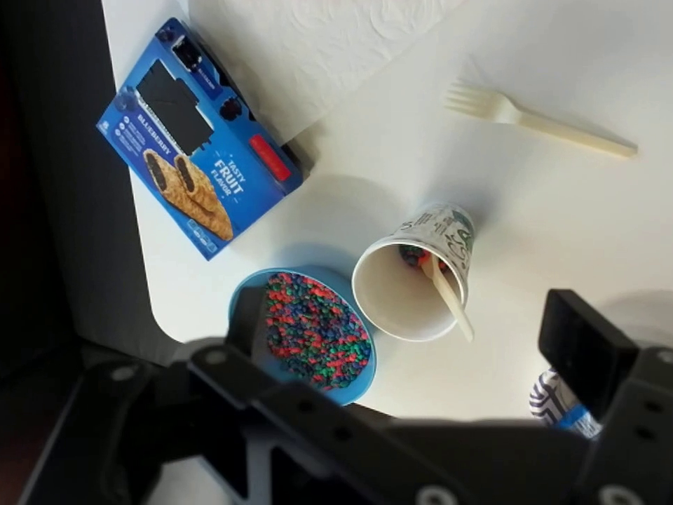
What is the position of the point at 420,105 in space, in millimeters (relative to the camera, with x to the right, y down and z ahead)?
(74, -129, 458)

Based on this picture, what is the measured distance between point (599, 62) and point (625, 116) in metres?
0.046

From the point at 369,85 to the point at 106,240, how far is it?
827 millimetres

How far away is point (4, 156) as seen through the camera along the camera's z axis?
1.019 metres

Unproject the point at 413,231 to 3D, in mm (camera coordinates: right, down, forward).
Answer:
(59, -16, 401)

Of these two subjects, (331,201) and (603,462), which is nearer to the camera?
(603,462)

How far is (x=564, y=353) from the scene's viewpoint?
149 millimetres

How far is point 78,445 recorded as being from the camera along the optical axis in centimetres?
8.5

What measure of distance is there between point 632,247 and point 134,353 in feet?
3.675

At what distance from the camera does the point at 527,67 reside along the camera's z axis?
1.362ft

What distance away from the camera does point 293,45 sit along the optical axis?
1.566ft

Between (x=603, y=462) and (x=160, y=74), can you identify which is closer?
(x=603, y=462)

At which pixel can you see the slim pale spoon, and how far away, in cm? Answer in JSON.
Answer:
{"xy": [450, 300], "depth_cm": 39.7}

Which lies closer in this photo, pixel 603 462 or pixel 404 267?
pixel 603 462

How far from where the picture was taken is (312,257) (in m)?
0.575

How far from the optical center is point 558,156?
0.434 metres

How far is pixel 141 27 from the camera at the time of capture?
1.750 ft

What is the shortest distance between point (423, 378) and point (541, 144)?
28.8 centimetres

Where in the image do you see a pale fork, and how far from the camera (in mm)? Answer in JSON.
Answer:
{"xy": [553, 130], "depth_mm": 423}

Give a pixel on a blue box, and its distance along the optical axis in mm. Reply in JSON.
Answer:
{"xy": [267, 200], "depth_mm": 517}
